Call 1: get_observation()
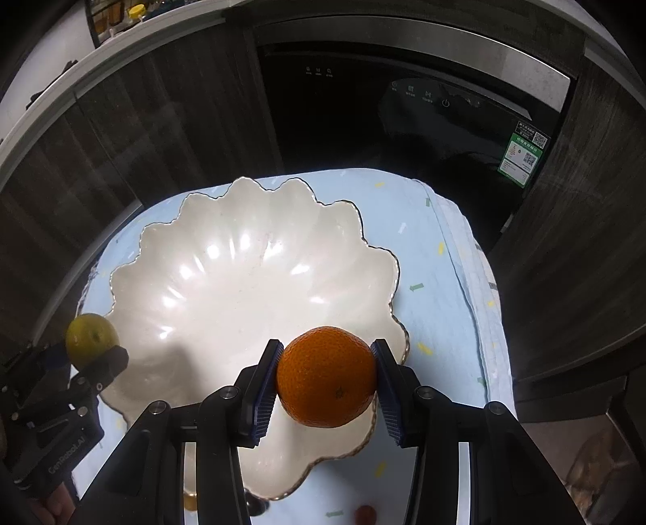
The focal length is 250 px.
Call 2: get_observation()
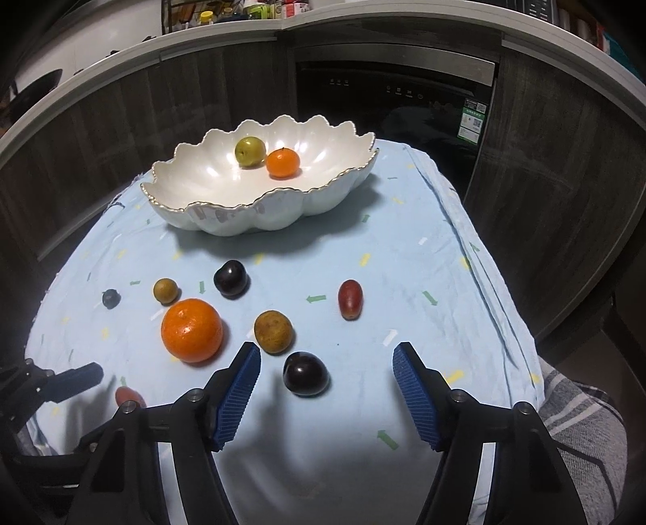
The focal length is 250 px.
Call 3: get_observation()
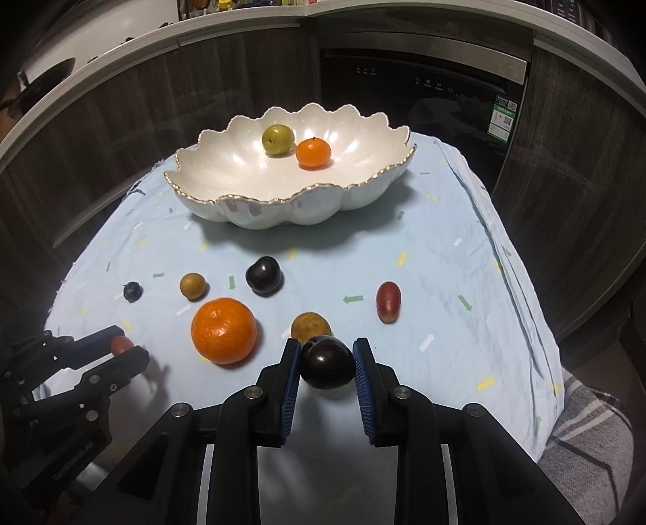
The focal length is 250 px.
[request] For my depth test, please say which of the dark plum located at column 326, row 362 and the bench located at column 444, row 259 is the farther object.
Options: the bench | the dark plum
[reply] the bench
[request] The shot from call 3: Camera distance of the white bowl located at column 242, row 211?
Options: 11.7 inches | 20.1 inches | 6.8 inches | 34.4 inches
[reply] 6.8 inches
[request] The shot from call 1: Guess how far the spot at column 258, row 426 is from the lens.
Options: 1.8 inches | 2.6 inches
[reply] 2.6 inches
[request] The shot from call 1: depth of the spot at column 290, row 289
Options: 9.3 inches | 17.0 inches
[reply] 9.3 inches
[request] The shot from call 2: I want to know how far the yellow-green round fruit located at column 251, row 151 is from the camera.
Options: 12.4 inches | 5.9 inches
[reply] 12.4 inches
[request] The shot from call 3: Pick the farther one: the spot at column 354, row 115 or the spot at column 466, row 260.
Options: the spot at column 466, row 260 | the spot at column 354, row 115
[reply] the spot at column 354, row 115
